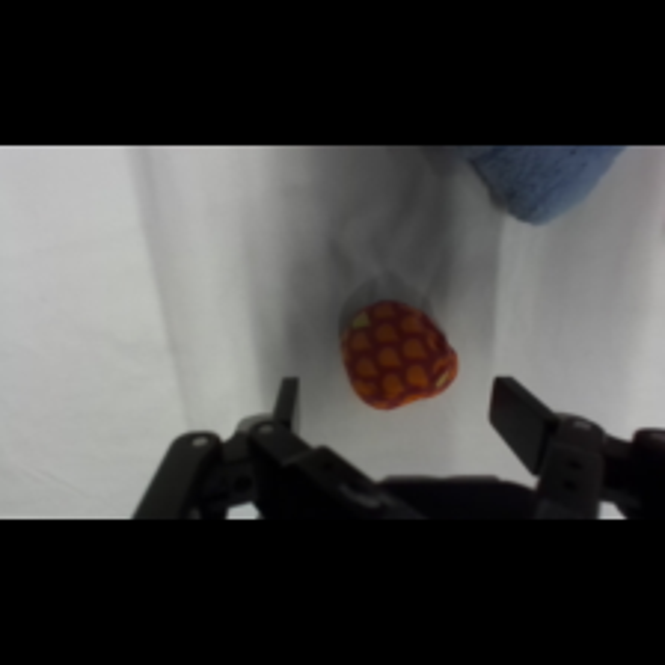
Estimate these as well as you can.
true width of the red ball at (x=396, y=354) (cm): 5.7
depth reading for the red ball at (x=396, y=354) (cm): 20.0
